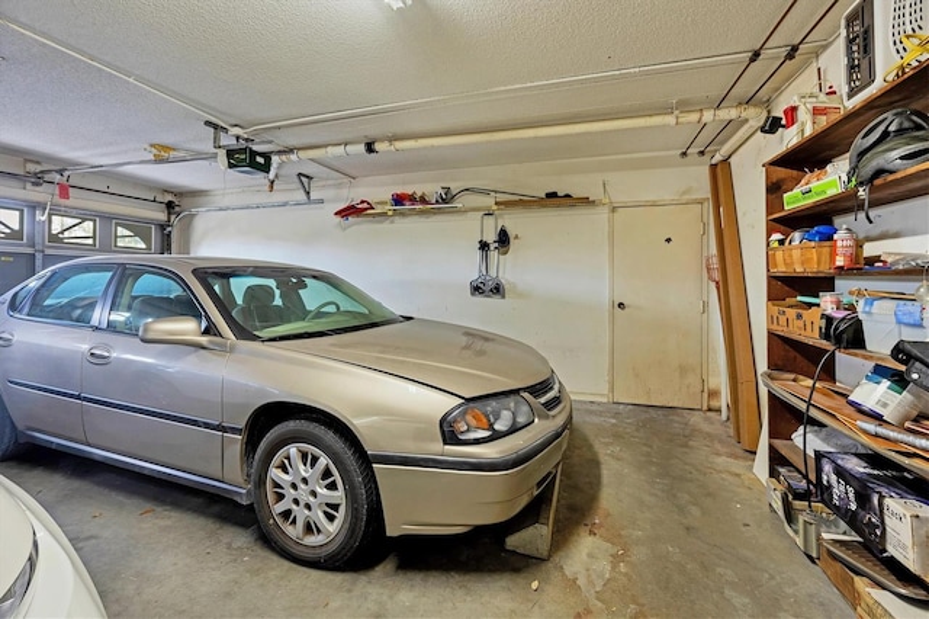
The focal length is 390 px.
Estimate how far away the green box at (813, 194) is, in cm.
181.6
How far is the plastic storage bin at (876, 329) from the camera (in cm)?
150.5
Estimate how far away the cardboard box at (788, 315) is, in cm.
212.5
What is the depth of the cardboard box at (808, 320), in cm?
188.2
